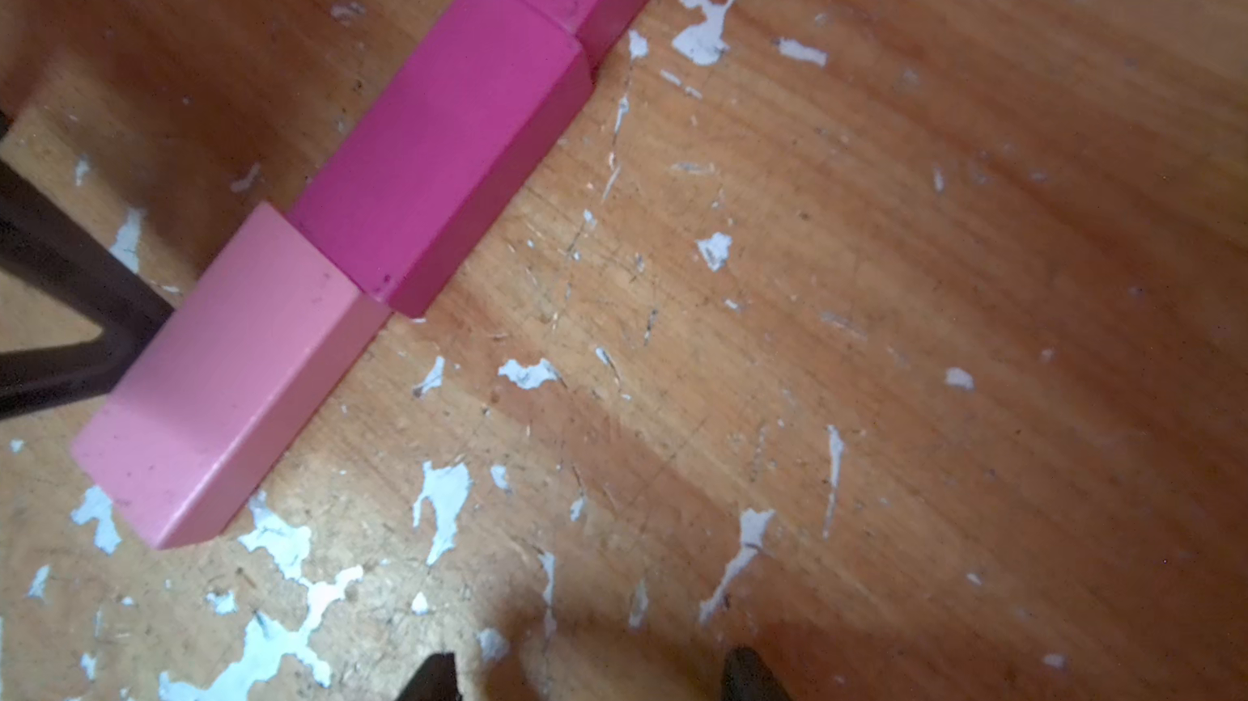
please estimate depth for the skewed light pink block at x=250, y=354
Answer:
around 10.9 centimetres
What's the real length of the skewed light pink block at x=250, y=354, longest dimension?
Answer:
around 6.2 centimetres
